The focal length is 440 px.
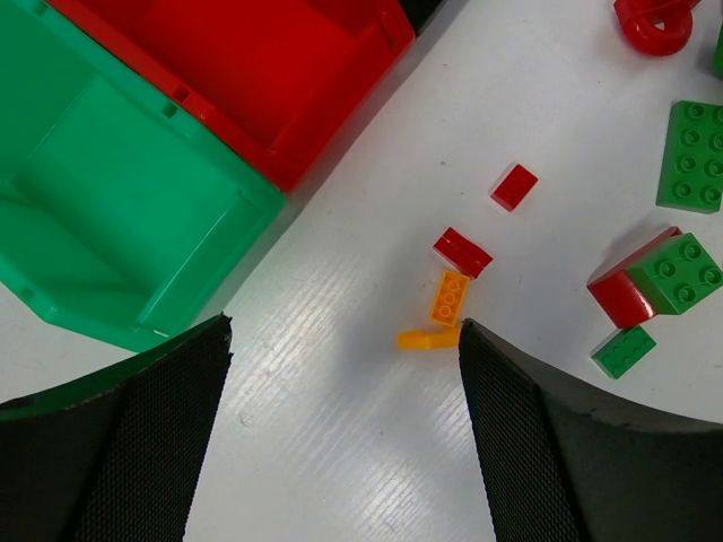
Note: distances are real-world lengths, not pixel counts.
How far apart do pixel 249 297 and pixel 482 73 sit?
206 mm

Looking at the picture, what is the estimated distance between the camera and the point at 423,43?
28.4 cm

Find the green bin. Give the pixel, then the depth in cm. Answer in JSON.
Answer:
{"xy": [124, 203], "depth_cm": 29.1}

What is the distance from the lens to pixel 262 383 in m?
0.278

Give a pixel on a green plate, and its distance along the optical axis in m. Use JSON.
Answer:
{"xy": [691, 156], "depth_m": 0.256}

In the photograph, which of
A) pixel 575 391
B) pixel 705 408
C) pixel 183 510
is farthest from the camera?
pixel 705 408

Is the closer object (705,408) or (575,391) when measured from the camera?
(575,391)

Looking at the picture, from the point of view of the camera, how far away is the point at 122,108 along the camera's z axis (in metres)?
0.294

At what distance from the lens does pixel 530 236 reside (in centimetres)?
27.2

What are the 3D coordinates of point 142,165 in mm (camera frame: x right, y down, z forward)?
(-144, -72, 291)

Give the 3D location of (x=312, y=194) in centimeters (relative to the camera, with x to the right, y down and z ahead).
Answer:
(-3.0, -5.1, 28.4)

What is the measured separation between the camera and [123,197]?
0.291 metres

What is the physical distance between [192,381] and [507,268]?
0.208m

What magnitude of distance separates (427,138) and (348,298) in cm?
11.3

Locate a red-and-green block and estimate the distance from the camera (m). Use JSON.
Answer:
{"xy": [661, 277], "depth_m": 0.226}

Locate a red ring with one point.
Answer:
(655,23)

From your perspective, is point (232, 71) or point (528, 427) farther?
point (232, 71)

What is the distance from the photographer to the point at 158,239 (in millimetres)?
288

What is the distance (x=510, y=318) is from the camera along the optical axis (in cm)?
27.0

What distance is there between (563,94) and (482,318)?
0.150m

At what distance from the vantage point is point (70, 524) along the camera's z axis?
7.3cm
